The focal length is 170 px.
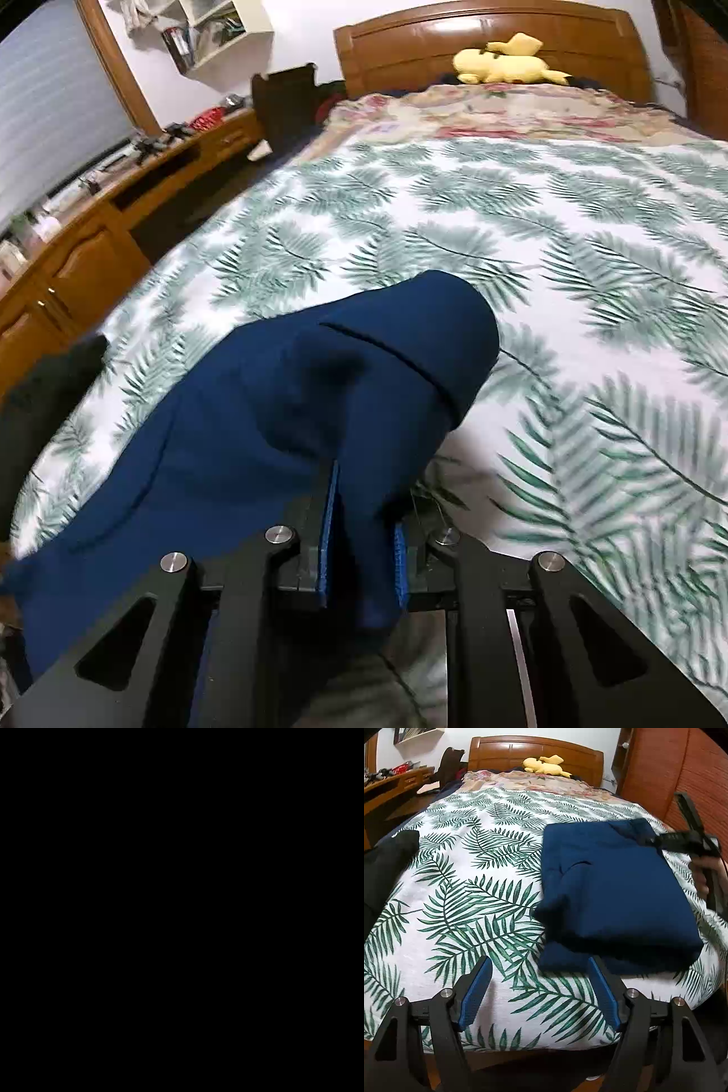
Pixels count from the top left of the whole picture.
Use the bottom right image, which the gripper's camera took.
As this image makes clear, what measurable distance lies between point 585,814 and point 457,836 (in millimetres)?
507

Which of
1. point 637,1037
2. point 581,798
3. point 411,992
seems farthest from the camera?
point 581,798

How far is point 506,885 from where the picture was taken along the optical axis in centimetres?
23.2

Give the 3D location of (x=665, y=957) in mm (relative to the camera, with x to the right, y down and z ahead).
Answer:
(138, 53, 159)

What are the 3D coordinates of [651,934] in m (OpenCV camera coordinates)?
(0.097, 0.022, 0.136)

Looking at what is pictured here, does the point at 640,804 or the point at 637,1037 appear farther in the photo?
the point at 640,804

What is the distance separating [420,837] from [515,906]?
359 millimetres

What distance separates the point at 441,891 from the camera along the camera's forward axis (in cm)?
20.5

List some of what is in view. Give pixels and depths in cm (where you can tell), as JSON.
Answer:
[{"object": "palm-leaf-print bedspread", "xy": [476, 884], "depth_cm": 22.5}, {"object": "folded navy-blue fleece garment", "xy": [614, 895]}]

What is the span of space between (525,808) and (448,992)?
1.976 feet

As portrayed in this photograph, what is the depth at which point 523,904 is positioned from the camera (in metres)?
0.206

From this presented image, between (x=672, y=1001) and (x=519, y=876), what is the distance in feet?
0.792

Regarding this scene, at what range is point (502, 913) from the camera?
189mm

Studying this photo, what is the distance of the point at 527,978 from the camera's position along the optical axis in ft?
0.443

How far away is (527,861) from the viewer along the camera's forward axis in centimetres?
29.2

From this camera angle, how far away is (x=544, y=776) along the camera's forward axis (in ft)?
3.855

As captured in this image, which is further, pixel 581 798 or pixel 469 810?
pixel 581 798

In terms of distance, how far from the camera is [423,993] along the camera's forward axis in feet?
0.355
